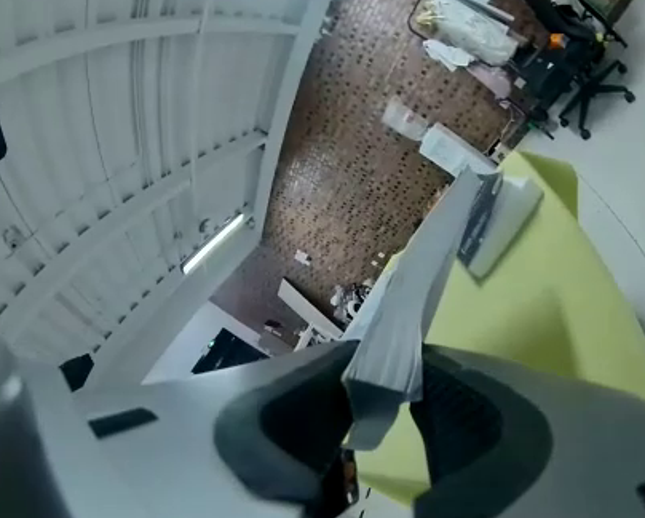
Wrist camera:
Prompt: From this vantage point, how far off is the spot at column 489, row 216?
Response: 32.1 cm.

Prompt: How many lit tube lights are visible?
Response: One

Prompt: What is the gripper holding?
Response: It is holding a long, flat-sided grey-white object that looks like paper or card.

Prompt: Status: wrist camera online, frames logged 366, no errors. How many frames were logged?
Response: 366 frames were logged.

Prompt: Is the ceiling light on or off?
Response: On

